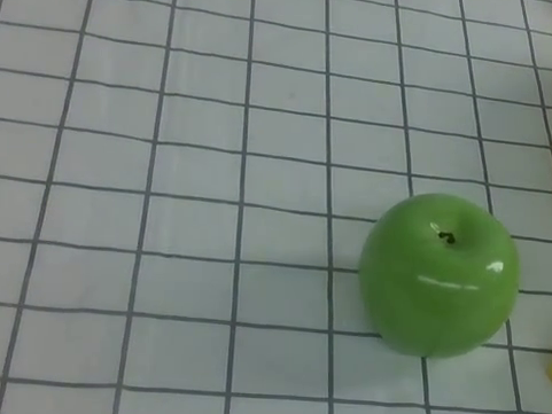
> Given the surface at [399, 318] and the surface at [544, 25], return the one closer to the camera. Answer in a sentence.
The surface at [399, 318] and the surface at [544, 25] differ in depth, and the closer of them is the surface at [399, 318].
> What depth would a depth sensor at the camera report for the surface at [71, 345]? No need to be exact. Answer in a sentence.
From the viewpoint of this photo, the surface at [71, 345] is 50 centimeters away.
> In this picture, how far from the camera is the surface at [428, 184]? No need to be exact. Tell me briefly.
The depth of the surface at [428, 184] is 60 centimeters.
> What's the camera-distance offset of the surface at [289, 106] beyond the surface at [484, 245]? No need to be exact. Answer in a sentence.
The depth gap between the surface at [484, 245] and the farther surface at [289, 106] is 15 centimeters.
